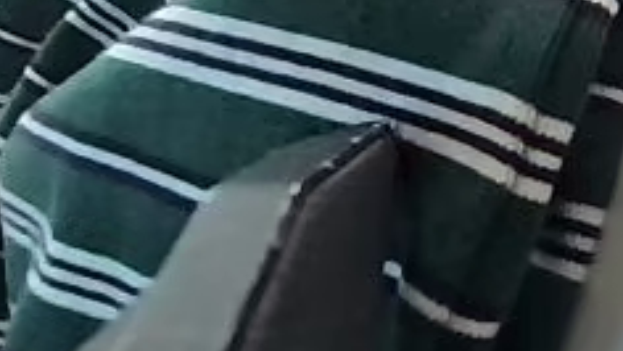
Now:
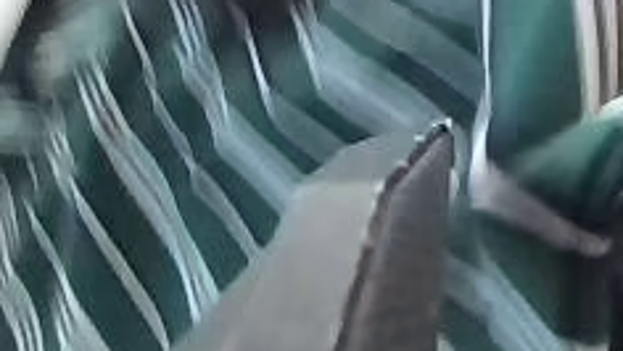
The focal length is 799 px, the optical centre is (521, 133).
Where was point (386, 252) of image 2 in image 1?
on the gripper
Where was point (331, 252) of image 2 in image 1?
on the gripper
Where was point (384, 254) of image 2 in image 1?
on the gripper
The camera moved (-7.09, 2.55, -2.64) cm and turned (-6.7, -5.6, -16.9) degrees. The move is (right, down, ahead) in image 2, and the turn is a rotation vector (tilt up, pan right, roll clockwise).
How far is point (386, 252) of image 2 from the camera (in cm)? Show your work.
Same point in image 1: it moves with the camera, so can't triangulate
Estimated depth ≈ 6.9 cm
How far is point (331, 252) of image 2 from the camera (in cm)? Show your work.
Same point in image 1: it moves with the camera, so can't triangulate
Estimated depth ≈ 6.8 cm
